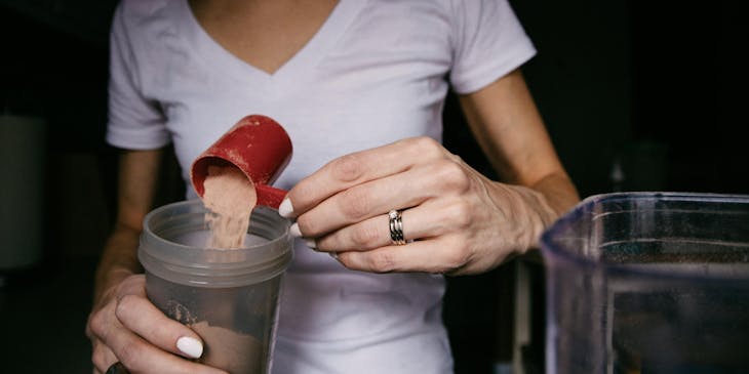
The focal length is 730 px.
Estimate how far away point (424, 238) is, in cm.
42.7
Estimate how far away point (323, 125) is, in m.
0.573
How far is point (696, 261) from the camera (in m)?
0.332
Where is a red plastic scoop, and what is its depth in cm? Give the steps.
Pixel: (249, 156)
Endpoints: (192, 165), (291, 150)
Size in pixels = sqrt((291 - 192)^2 + (165 - 150)^2) = 100 px
Physical size ≈ 6.2 cm
Distance = focal length * physical size / size in pixels = 730 * 6.2 / 100 = 45.3 cm
